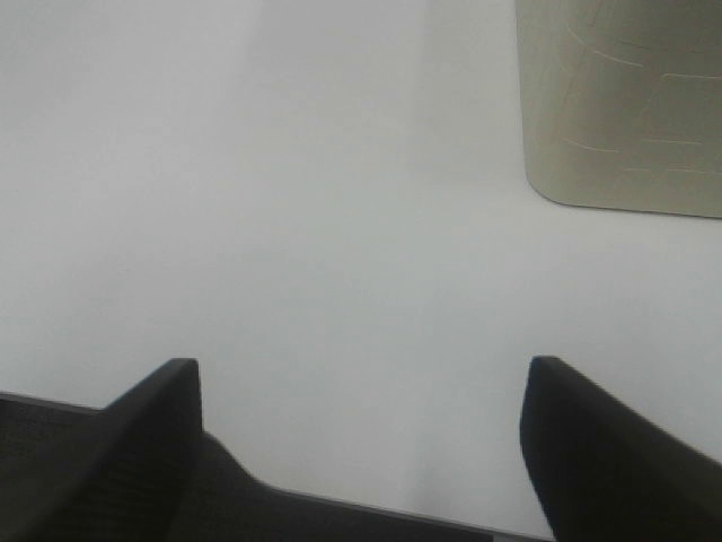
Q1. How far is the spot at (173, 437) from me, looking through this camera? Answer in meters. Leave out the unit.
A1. 0.103

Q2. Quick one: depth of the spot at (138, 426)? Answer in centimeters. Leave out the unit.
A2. 8.9

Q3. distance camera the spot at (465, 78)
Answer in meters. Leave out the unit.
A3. 0.477

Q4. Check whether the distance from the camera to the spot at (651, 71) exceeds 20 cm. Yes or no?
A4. Yes

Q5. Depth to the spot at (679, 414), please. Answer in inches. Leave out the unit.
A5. 13.0

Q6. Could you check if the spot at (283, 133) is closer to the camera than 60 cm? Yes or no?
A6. Yes

